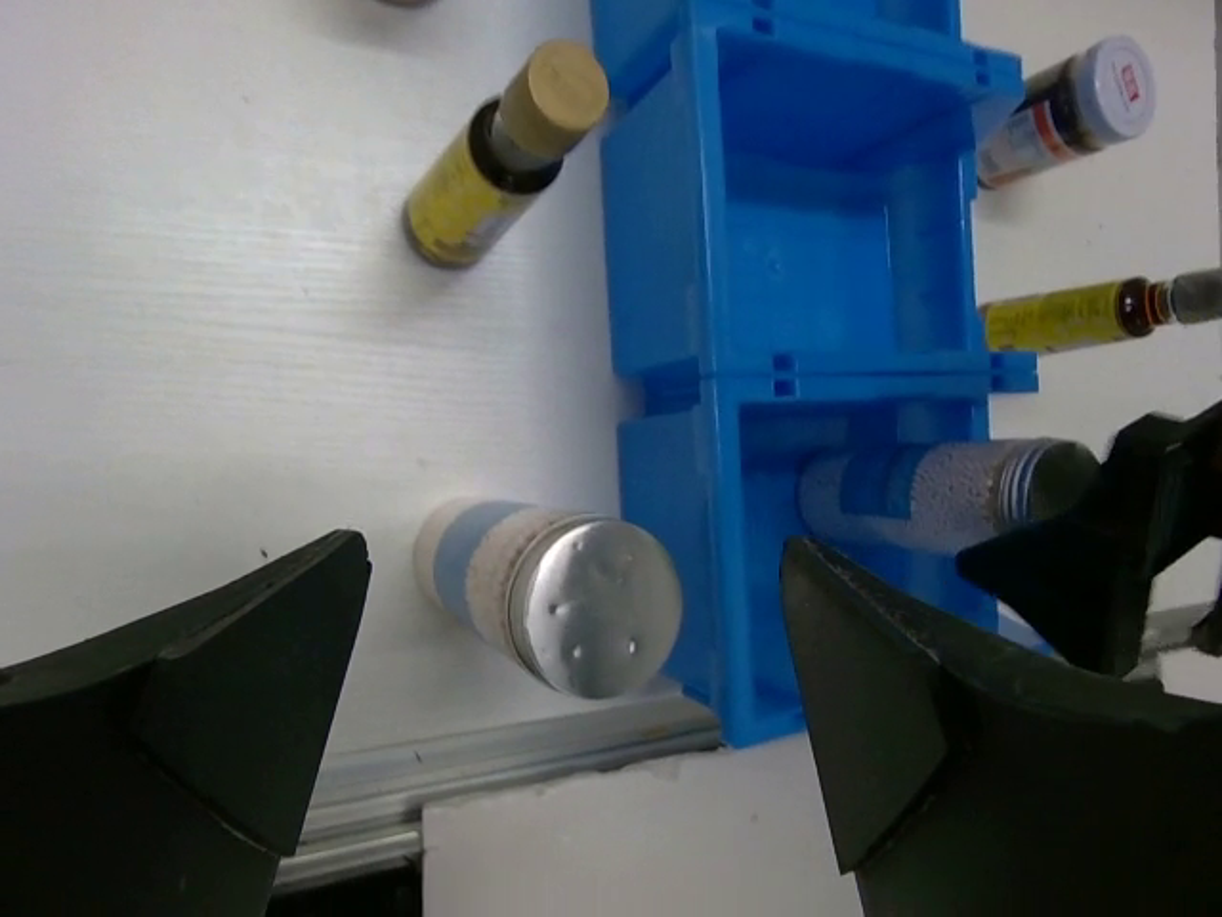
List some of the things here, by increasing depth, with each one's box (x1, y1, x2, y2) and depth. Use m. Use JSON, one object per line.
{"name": "jar with silver lid", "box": [414, 501, 682, 699], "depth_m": 0.233}
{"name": "bottle with yellow label", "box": [403, 40, 609, 267], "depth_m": 0.250}
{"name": "bottle with yellow label", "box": [980, 269, 1222, 353], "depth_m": 0.427}
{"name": "jar with white lid", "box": [978, 36, 1155, 189], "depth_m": 0.437}
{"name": "blue plastic bin", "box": [594, 0, 1037, 745], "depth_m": 0.451}

